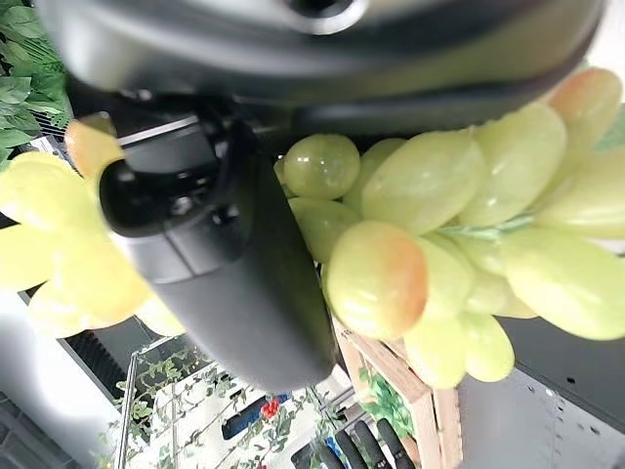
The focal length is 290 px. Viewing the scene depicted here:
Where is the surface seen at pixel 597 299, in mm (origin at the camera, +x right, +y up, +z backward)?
(82, -16, -84)

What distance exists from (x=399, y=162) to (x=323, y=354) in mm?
59

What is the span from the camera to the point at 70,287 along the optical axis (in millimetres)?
89

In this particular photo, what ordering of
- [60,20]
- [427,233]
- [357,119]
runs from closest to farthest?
[60,20] < [357,119] < [427,233]

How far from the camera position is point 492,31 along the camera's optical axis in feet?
0.154

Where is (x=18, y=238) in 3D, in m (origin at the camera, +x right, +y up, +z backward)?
(-0.101, 0.002, -0.102)

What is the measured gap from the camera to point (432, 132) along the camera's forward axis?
7.6 cm

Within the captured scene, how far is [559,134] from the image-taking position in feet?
0.253

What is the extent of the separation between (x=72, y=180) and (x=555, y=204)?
0.499 feet

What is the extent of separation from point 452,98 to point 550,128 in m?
0.036

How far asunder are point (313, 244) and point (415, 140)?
39 mm

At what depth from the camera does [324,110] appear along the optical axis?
0.063 m

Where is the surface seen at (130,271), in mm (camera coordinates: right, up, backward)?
(-53, -8, -87)

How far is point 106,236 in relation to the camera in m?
0.092

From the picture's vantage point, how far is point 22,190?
3.84 inches

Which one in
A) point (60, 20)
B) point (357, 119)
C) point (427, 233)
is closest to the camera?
point (60, 20)

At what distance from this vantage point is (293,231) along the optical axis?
7.6cm

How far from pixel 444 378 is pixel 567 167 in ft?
0.274

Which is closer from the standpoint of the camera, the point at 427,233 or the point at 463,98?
the point at 463,98

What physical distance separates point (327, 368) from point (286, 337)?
0.95 inches

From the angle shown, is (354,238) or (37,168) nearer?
(354,238)

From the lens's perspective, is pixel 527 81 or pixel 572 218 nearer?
pixel 527 81

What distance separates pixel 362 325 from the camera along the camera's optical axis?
7.0cm
